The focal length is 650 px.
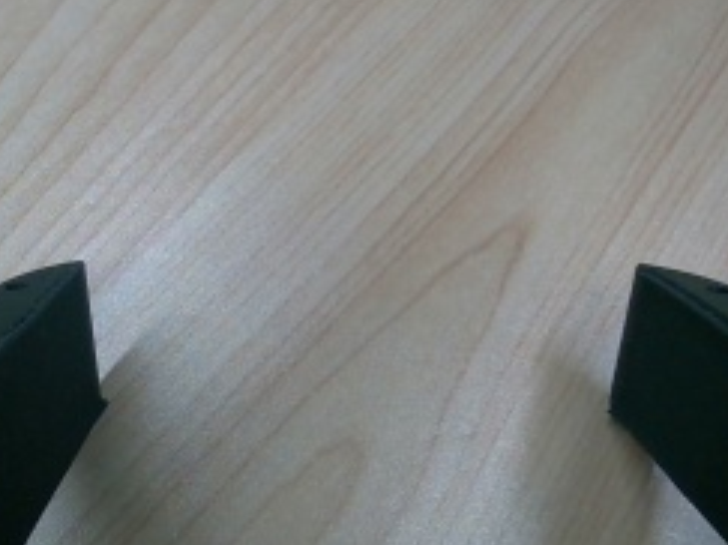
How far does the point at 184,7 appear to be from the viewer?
138mm

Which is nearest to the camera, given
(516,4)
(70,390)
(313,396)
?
(70,390)

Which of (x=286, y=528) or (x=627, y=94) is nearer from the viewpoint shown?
(x=286, y=528)

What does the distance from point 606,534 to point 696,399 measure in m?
0.026

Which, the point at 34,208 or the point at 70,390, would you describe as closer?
the point at 70,390

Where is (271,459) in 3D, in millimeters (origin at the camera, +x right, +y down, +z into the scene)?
(-14, 28, 95)

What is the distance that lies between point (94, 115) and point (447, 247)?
72 millimetres

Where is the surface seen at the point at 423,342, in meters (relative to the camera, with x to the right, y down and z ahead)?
(0.009, 0.011, 0.106)

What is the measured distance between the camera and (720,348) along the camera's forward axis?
0.255ft

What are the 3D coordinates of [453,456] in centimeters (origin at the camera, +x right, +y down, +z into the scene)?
(1.3, 2.8, 9.8)

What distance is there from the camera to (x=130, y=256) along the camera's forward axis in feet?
0.357

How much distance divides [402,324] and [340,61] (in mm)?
59

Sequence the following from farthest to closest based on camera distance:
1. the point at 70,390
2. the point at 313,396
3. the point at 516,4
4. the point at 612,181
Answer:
the point at 516,4 → the point at 612,181 → the point at 313,396 → the point at 70,390

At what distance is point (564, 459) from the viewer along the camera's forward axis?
0.099 m

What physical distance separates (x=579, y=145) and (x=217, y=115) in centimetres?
6.9

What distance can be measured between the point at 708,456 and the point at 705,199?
0.060 m

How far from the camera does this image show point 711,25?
0.478 ft

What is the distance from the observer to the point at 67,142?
4.69 inches

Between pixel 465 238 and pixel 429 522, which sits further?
pixel 465 238

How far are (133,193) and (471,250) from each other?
61 millimetres

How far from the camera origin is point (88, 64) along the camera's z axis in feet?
0.422

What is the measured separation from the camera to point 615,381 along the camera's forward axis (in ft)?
0.337

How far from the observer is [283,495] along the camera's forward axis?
93mm
